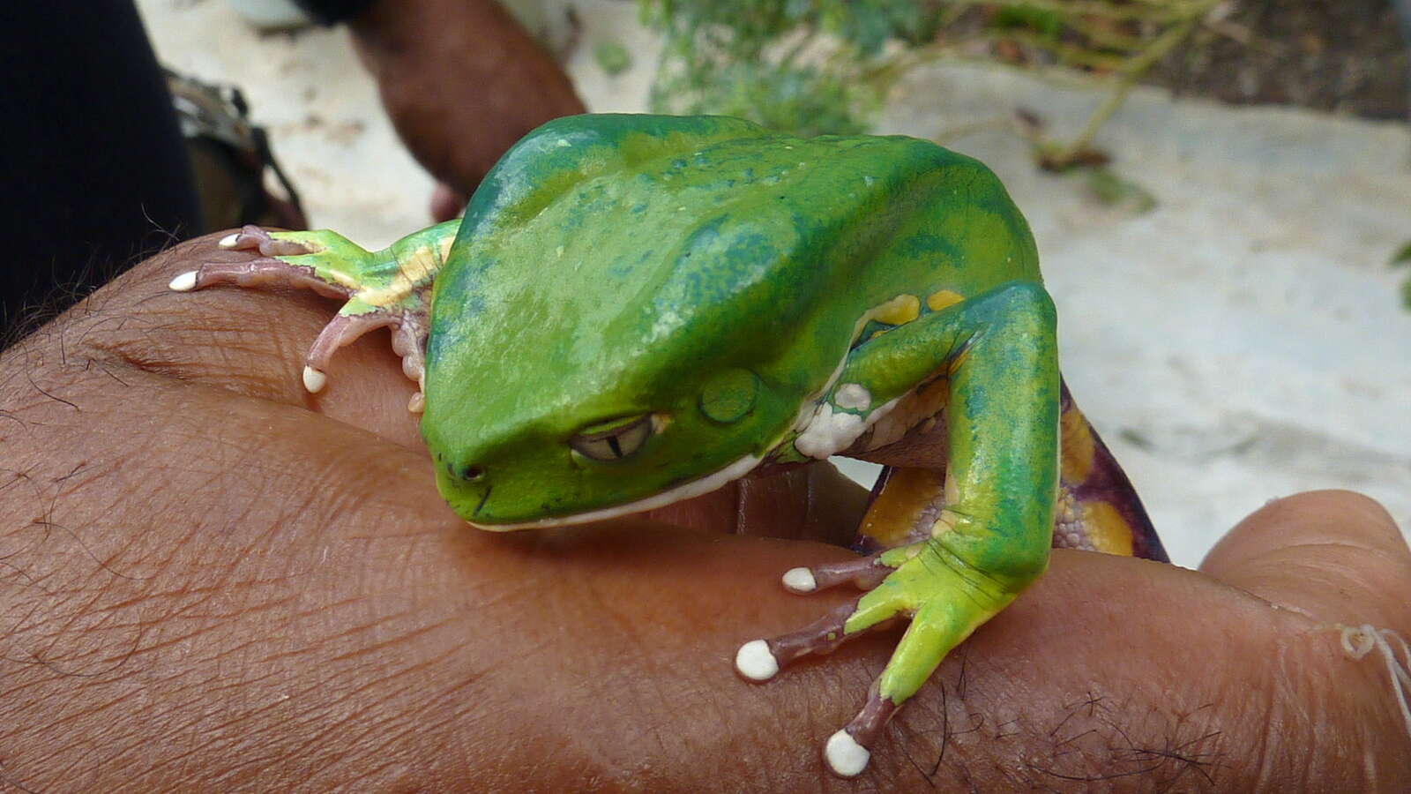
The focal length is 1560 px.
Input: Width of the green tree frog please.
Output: 6.0cm
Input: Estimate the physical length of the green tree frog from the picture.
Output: 10.5cm
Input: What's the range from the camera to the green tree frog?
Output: 17.1cm
